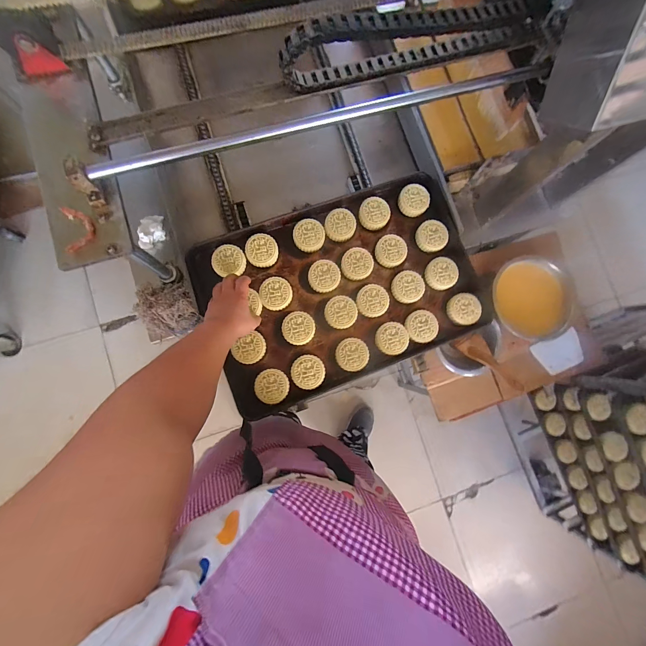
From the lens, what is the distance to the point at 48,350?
1207 mm

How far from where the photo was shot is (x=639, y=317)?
1.269 metres

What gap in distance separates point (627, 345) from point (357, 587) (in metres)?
1.365

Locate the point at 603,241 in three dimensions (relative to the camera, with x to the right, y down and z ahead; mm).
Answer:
(1429, -416, 1475)

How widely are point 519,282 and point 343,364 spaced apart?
0.566 meters

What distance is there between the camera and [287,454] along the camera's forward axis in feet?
1.628

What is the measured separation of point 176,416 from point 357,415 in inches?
42.72

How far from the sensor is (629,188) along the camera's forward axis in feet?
5.721

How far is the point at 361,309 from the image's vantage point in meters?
0.644

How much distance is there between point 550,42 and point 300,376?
2.459 ft

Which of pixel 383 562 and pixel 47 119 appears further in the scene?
pixel 47 119

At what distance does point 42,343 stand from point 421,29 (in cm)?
160.6

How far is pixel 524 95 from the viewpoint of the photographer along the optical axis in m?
0.575

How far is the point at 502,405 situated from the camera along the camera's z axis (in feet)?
4.202

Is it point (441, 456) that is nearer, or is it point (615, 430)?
point (615, 430)

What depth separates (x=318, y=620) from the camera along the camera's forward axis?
0.162 m

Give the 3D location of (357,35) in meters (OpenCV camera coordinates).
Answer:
(0.051, -0.426, 0.429)

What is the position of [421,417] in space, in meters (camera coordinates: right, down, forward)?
(0.451, 0.433, 1.322)

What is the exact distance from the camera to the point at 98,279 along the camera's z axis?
4.051ft

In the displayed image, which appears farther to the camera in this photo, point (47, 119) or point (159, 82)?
point (159, 82)

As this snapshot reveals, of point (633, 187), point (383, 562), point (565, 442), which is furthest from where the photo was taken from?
point (633, 187)

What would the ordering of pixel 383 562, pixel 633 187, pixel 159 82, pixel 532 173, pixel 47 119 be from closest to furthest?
pixel 383 562, pixel 47 119, pixel 532 173, pixel 159 82, pixel 633 187

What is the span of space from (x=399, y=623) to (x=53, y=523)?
0.213m
